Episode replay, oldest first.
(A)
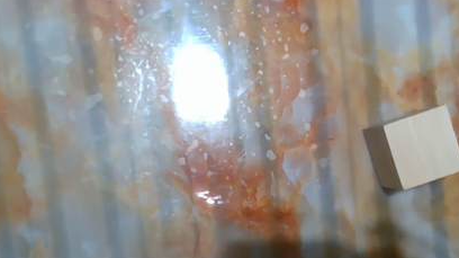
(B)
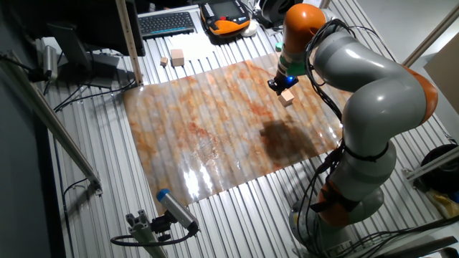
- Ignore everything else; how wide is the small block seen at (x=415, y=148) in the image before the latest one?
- 0.064 m
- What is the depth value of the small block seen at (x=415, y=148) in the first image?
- 0.374 m
